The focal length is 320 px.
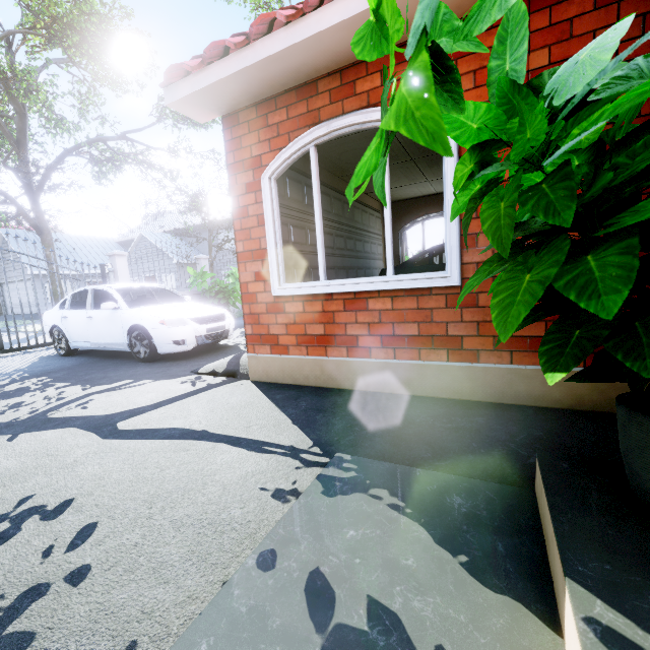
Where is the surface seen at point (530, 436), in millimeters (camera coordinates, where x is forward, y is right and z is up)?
(2252, 1425, -771)

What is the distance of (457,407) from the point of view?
2816 mm

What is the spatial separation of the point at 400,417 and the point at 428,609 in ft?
5.71

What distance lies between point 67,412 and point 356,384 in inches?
121

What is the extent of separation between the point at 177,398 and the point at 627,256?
12.7 feet

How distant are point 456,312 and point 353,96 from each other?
7.22 ft

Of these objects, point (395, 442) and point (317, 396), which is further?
point (317, 396)

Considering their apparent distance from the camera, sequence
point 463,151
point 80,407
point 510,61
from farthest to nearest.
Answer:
point 80,407
point 463,151
point 510,61

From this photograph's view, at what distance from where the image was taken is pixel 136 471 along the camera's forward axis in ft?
7.16

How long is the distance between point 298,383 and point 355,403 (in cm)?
93

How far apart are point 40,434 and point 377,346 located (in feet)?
10.5

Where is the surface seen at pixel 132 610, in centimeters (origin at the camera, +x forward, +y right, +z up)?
(122, -72, -107)

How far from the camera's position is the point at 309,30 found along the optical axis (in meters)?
2.61

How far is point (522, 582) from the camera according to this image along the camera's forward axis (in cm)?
106

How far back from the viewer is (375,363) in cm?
332

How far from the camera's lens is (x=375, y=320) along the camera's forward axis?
3.25 meters

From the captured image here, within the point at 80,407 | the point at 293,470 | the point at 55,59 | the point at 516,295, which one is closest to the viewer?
the point at 516,295

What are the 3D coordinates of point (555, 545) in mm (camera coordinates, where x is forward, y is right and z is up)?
(1011, 715, -687)

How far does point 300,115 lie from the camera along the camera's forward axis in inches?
129

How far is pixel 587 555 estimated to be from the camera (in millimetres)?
912

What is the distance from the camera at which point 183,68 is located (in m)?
3.46

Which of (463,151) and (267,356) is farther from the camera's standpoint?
(267,356)

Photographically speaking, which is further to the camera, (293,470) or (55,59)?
(55,59)
